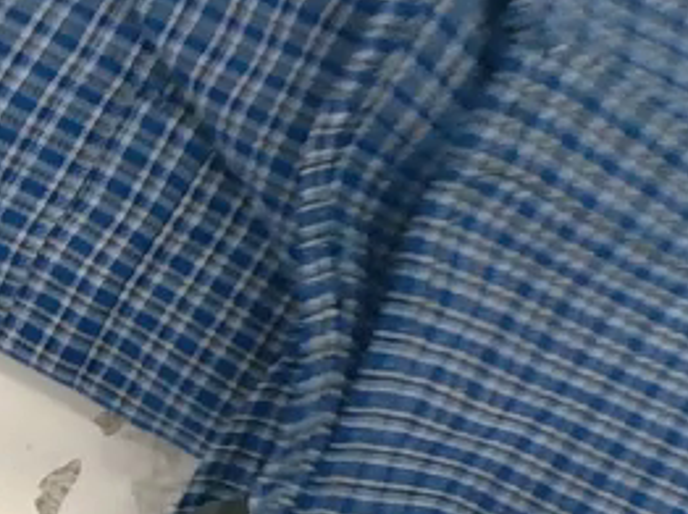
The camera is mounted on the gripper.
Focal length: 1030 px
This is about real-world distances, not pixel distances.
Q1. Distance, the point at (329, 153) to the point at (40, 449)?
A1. roughly 0.10 m

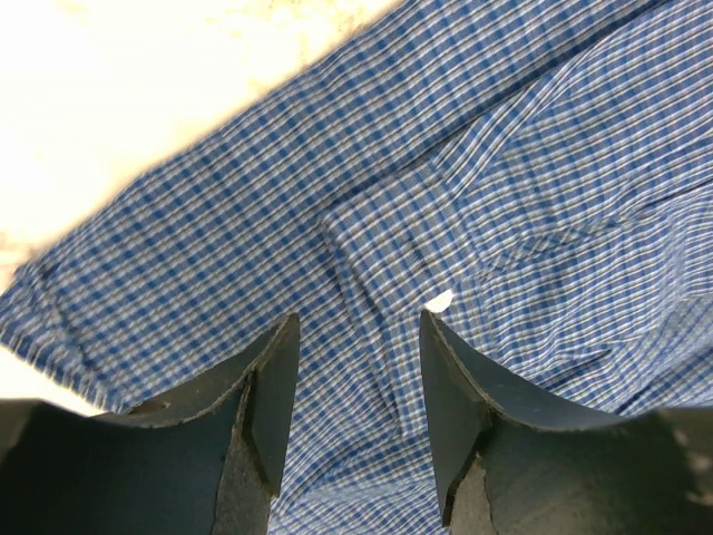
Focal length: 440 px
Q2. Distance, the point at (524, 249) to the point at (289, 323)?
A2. roughly 0.12 m

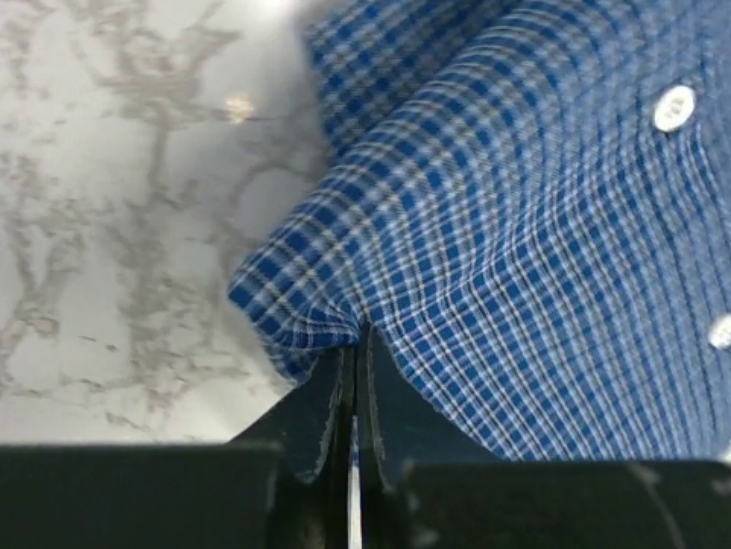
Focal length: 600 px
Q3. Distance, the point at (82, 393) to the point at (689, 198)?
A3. roughly 0.21 m

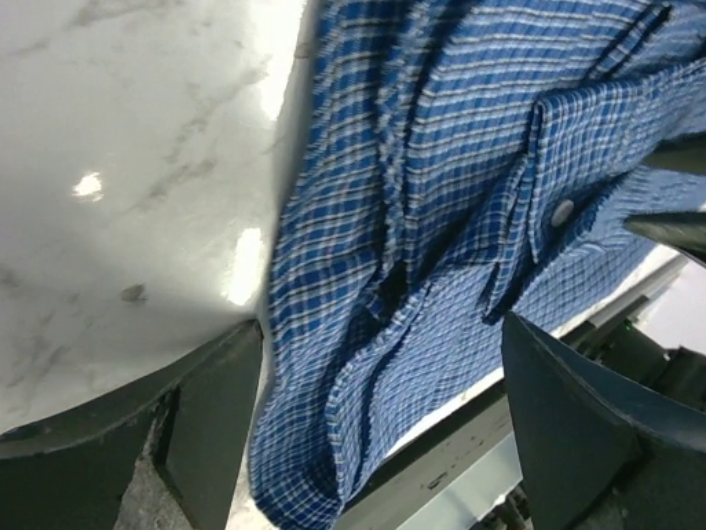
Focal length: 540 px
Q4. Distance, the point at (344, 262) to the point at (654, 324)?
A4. roughly 0.92 m

